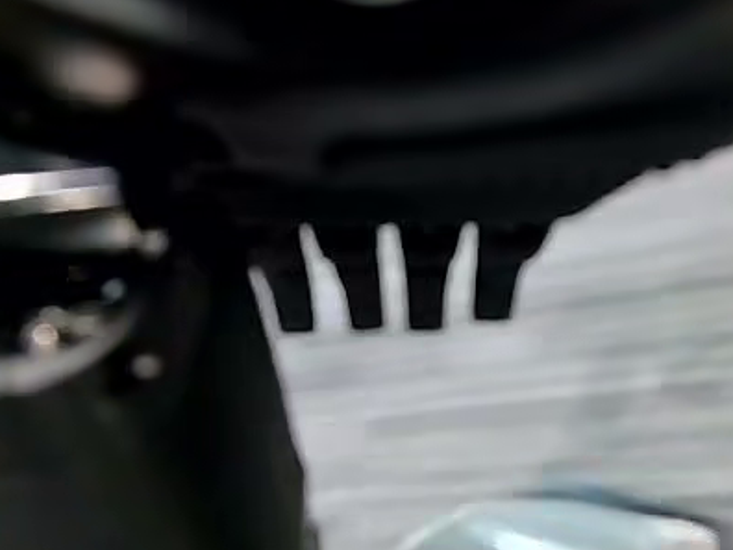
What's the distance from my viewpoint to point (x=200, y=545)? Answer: Maybe 7.5 cm.
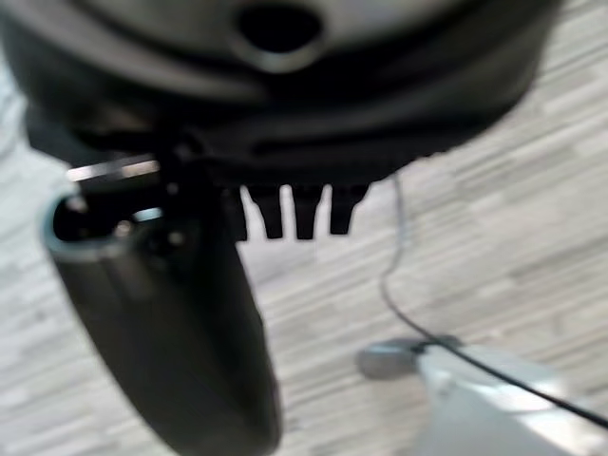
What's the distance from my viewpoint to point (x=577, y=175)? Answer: Maybe 57.2 cm.
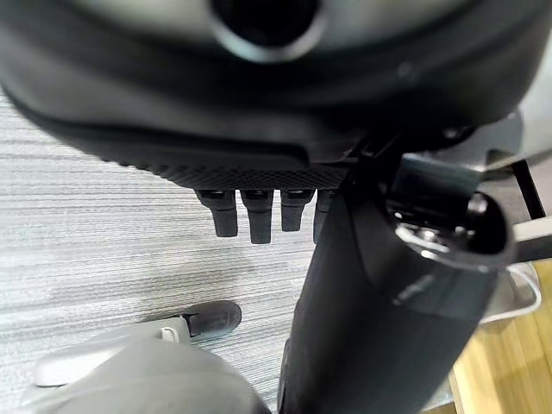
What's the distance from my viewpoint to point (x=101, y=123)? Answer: Maybe 5.5 cm.
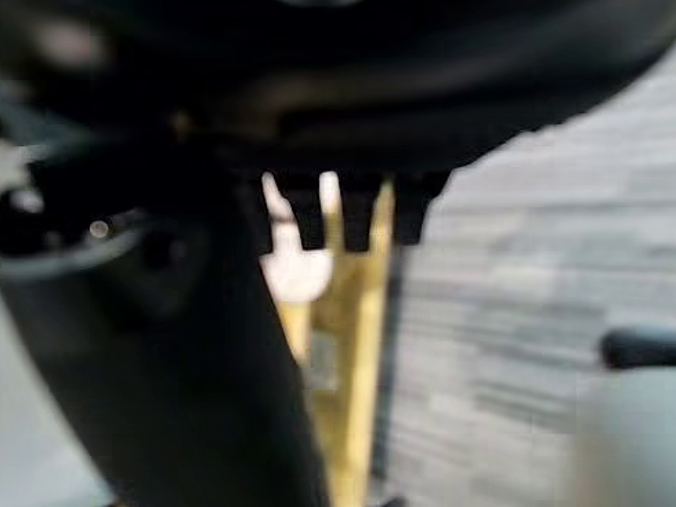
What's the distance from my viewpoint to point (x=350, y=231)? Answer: Maybe 13.2 cm.
